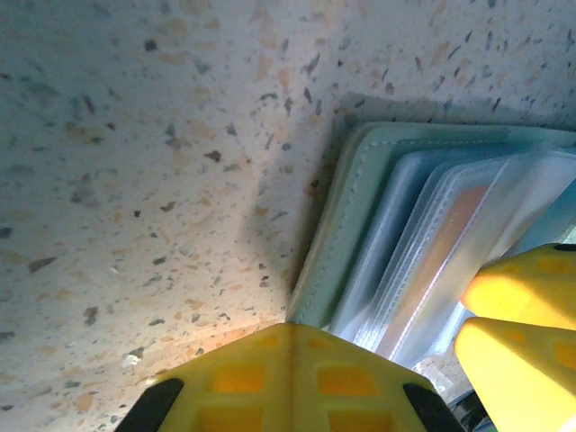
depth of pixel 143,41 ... 1.7in
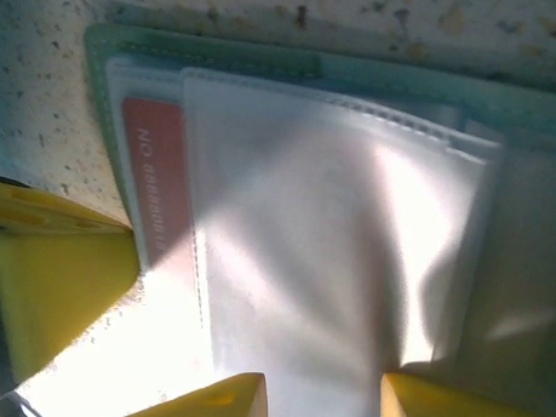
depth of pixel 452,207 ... 2.7in
